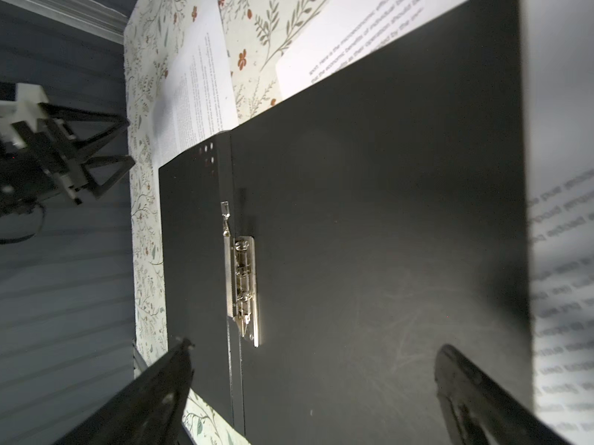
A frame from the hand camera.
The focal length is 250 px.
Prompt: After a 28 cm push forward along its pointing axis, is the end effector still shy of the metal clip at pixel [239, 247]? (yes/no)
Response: no

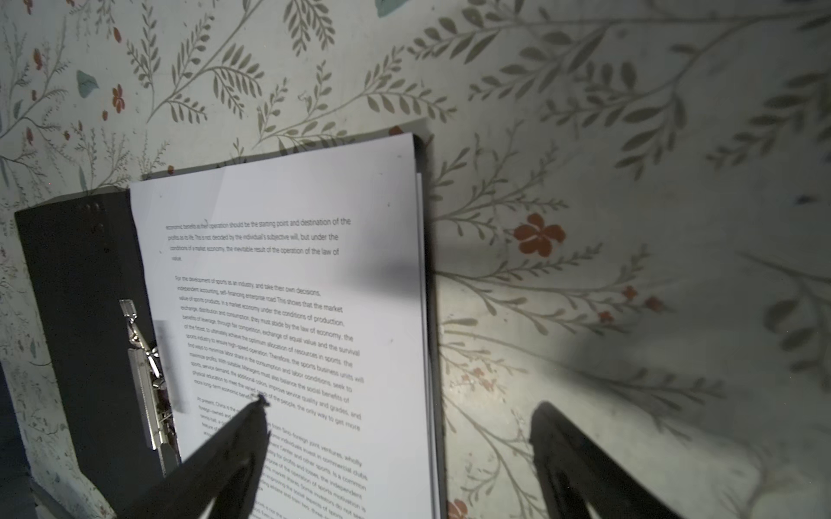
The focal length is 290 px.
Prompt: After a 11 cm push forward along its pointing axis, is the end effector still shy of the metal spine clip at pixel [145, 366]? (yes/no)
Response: no

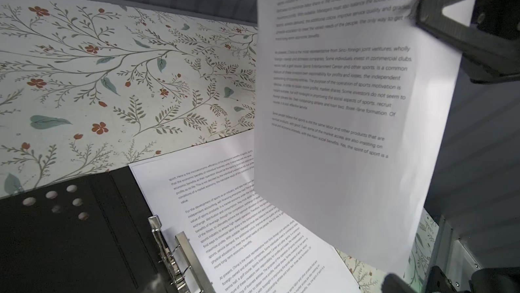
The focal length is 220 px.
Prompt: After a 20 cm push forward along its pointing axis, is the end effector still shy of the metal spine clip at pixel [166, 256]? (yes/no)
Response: no

